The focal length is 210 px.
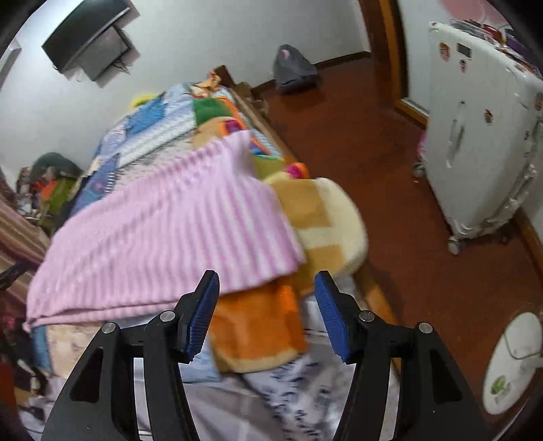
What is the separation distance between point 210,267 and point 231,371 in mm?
109

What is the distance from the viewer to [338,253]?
21.5 cm

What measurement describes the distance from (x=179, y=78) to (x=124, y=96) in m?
0.48

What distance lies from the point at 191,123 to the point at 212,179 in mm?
285

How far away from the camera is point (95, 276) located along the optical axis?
0.741 feet

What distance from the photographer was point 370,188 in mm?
734

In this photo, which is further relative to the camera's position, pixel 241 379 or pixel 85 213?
pixel 85 213

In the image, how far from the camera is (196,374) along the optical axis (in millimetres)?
160

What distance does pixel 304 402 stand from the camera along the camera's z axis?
148mm

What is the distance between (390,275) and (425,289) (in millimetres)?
135

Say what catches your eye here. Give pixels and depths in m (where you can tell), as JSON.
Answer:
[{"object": "white appliance", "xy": [482, 136]}, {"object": "grey bag", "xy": [295, 68], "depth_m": 1.190}, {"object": "orange blanket", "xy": [258, 332], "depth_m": 0.180}, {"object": "pants", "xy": [163, 231], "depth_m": 0.242}]

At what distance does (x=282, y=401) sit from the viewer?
15.0 cm

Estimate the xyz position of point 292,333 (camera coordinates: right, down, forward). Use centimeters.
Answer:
(2.6, 10.0, 17.5)

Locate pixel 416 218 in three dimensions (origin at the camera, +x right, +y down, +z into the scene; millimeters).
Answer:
(546, -27, 606)

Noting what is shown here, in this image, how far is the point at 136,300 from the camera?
198mm

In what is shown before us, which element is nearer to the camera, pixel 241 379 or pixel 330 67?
pixel 241 379

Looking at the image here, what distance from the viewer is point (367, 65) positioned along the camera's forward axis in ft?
4.25

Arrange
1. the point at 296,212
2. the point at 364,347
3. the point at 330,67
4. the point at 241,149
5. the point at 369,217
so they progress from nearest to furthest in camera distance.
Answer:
the point at 364,347, the point at 296,212, the point at 241,149, the point at 369,217, the point at 330,67
